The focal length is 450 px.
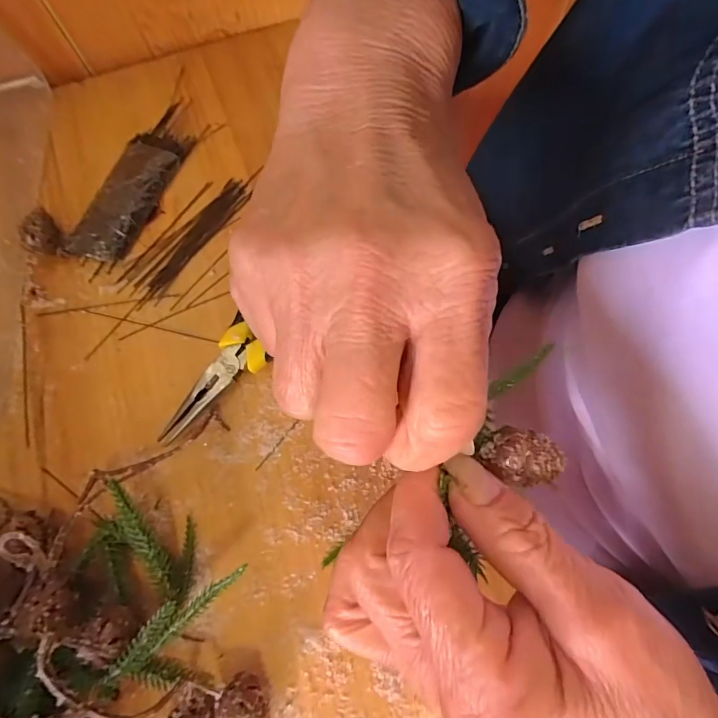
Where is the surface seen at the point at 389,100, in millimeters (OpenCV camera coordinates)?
(9, -77, 134)

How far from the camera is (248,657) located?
0.24 m

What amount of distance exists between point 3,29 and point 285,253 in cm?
39.1

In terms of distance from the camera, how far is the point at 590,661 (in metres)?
0.12

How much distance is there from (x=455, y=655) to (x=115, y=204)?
33.9cm

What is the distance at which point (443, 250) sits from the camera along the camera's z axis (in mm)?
110

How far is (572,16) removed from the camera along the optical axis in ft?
0.71

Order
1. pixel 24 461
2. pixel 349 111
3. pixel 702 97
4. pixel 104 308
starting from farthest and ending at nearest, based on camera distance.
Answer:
1. pixel 104 308
2. pixel 24 461
3. pixel 702 97
4. pixel 349 111

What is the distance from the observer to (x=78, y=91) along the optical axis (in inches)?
14.75

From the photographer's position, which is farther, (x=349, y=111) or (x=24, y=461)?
(x=24, y=461)

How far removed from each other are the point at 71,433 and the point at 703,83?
360 millimetres

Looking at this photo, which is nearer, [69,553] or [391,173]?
[391,173]

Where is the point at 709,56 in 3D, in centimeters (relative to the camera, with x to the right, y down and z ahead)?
(12.4, -10.8, 15.9)

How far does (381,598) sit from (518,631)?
0.04 metres

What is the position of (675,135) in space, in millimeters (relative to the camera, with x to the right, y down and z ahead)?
(123, -87, 174)

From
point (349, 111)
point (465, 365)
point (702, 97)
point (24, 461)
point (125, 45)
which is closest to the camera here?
point (465, 365)

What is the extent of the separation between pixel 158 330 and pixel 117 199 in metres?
0.10

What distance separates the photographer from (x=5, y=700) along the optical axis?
215 millimetres

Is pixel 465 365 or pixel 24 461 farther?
pixel 24 461

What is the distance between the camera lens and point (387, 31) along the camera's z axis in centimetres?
13.9

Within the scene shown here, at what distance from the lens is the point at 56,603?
21.2 centimetres

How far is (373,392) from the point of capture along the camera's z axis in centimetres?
11.1

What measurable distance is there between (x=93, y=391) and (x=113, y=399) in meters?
0.01
